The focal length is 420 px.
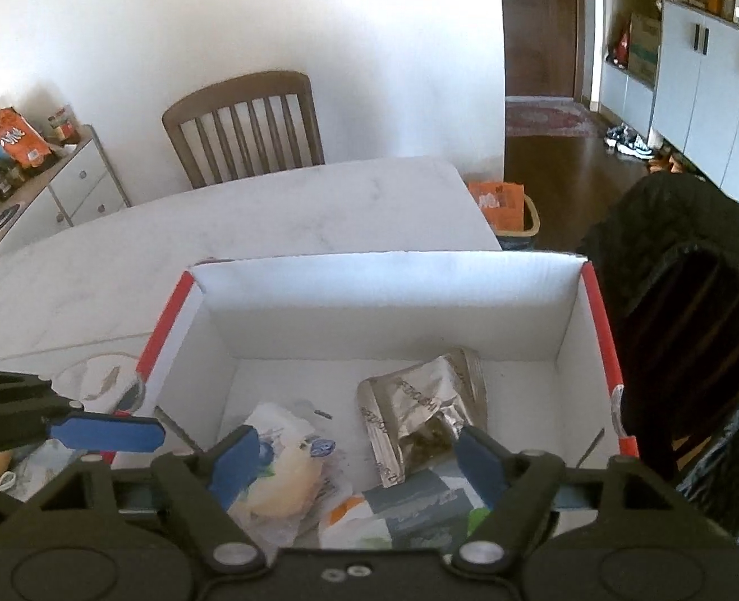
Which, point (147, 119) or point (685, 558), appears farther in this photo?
point (147, 119)

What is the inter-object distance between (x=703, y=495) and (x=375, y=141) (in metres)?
1.21

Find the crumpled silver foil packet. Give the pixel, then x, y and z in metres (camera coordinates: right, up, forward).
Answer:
(418, 401), at (0.032, -0.064, 0.262)

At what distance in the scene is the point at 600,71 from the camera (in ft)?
7.28

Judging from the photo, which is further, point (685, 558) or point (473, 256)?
point (473, 256)

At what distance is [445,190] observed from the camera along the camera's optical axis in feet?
1.67

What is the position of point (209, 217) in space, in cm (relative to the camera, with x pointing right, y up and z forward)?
(-22.4, 12.0, 55.1)

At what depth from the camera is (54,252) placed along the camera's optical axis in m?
0.60

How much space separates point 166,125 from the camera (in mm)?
1057

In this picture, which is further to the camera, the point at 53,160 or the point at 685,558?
the point at 53,160

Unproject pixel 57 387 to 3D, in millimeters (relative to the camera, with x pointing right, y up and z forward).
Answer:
(-358, -91, 375)

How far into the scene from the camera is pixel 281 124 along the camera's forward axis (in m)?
1.14

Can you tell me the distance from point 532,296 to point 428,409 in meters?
0.10

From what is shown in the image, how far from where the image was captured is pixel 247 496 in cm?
21.4

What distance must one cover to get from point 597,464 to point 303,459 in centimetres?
16.7

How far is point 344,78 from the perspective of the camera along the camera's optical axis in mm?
1088

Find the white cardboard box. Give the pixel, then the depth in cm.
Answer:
[386, 288], 28.3 cm

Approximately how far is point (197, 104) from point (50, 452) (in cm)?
104.1

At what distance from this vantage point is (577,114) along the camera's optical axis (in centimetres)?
239.3

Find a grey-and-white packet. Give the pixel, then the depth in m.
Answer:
(408, 511), 0.202 m
